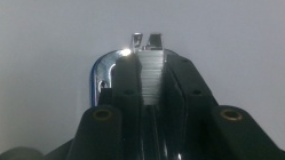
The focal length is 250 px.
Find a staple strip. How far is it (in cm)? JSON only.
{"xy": [150, 84], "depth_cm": 9.6}
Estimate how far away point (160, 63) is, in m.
0.095
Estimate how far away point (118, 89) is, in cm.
7.8
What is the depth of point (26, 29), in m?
0.163
